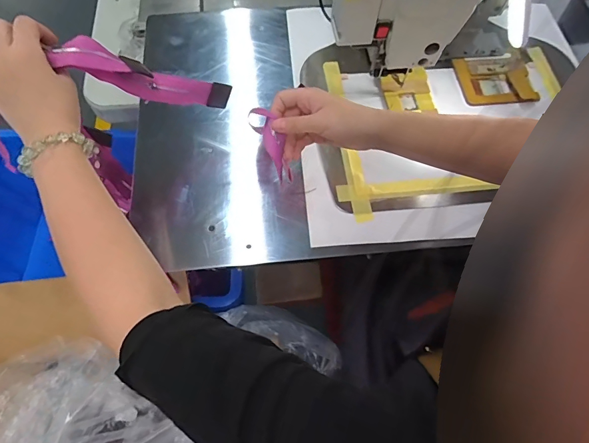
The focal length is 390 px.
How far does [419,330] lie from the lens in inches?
22.46

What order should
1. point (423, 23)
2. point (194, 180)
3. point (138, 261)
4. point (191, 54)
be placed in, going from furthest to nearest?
point (191, 54) → point (194, 180) → point (423, 23) → point (138, 261)

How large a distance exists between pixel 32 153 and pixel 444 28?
1.500ft

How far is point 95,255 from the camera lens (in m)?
0.305

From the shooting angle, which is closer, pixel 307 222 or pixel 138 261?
pixel 138 261

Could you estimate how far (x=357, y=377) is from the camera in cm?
56.1

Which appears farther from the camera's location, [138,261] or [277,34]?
[277,34]

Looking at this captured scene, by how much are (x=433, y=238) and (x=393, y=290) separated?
0.468 feet

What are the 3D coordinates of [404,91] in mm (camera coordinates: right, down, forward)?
(169, -200, 592)

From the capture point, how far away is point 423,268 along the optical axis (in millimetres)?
592

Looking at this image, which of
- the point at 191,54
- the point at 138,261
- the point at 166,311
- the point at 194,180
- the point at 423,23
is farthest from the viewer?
the point at 191,54

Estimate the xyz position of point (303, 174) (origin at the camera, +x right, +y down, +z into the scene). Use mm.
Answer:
(12, -64, 521)

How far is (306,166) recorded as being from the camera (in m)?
0.526

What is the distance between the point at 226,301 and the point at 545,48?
692 millimetres

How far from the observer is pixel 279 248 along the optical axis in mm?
484

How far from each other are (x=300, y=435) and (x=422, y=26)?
1.454 ft

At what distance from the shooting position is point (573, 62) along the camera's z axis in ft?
2.148

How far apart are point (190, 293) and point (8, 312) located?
0.253 m

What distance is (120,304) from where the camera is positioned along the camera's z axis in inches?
11.28

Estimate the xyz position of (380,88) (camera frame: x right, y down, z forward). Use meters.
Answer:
(0.130, -0.202, 0.586)

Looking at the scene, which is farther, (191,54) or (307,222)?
(191,54)

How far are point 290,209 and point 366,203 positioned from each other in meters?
0.101

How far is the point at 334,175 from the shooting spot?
52.4 cm
